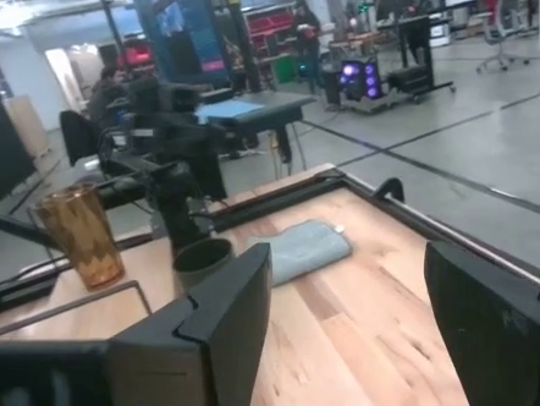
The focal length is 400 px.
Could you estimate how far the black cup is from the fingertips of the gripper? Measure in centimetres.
43.4 centimetres

